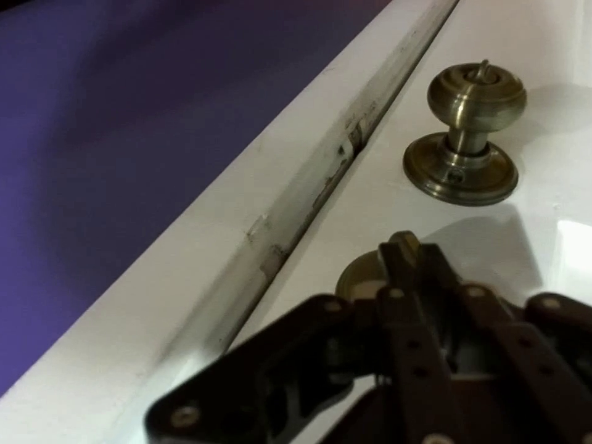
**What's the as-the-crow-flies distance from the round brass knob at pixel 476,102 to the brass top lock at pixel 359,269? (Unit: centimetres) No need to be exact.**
11 cm

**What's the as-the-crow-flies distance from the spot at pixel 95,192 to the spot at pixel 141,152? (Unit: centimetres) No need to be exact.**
4 cm

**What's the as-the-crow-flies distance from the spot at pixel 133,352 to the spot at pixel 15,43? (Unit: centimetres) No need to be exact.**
35 cm

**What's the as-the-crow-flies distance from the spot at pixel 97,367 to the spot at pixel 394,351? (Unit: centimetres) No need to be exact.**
12 cm

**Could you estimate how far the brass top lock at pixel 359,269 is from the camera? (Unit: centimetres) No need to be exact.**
21 cm

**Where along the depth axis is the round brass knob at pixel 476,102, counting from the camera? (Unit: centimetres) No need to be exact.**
23 cm

